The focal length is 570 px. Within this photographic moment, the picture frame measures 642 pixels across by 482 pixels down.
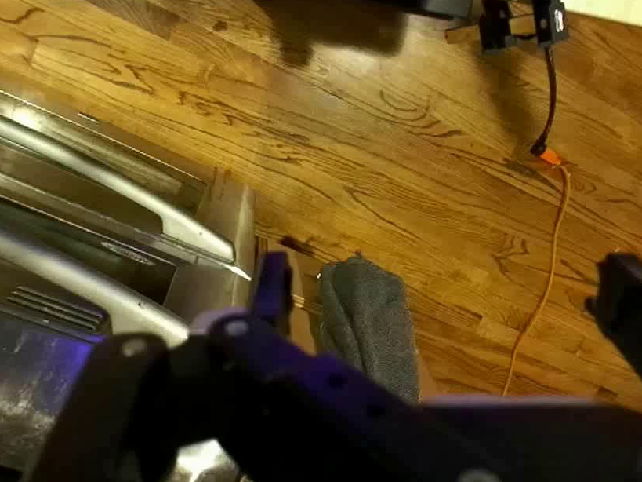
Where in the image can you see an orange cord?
(550, 280)

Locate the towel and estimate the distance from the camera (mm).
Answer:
[367, 313], 881 mm

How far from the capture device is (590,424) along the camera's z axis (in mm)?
91

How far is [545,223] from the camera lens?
4.947 ft

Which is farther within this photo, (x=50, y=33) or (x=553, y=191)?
(x=553, y=191)

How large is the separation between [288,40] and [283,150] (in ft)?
0.83

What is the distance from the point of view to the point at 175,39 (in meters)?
1.28

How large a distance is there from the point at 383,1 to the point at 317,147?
1.190 feet

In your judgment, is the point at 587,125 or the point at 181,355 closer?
the point at 181,355

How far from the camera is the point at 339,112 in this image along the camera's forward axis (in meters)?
1.37

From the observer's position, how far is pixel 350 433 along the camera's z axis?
0.267ft

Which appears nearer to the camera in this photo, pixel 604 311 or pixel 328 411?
pixel 328 411

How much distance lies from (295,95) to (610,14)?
2.798ft

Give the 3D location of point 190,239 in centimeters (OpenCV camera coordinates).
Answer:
(-18.1, -0.2, 81.0)

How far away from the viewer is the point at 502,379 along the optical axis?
1.66 m

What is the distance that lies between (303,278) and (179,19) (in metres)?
0.63

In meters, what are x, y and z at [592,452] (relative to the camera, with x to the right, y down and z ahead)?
(0.040, 0.031, 0.085)

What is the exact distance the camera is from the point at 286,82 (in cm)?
133.2

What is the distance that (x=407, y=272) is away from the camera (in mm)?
1523
